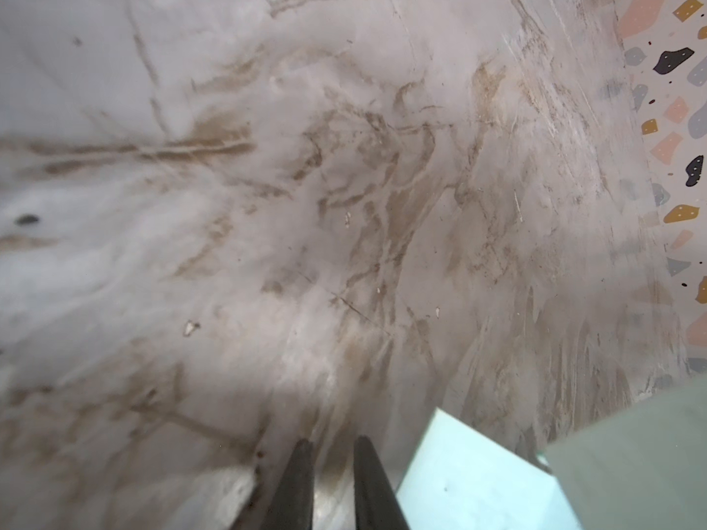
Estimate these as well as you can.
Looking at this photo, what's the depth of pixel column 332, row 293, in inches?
4.4 in
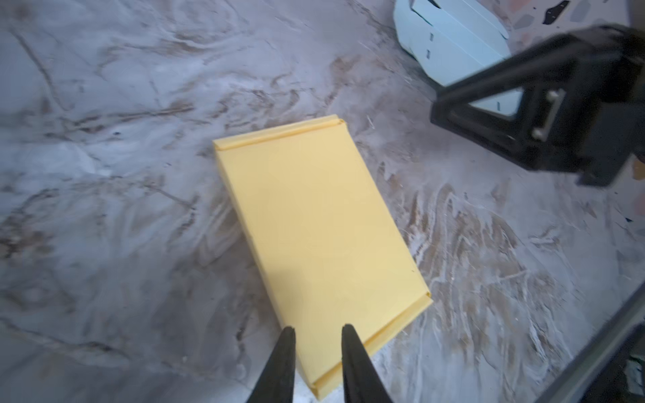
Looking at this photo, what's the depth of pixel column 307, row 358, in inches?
4.9 in
